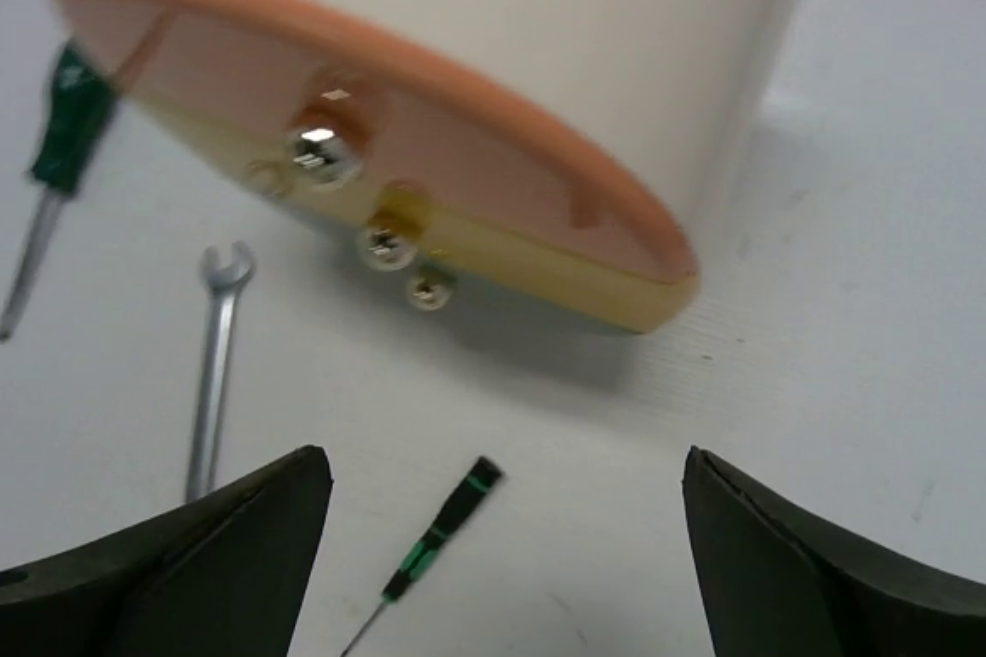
Side offset from my fingertips to the small screwdriver? Answer: Left 50 mm
What distance is the small screwdriver from the camera at? Answer: 376 mm
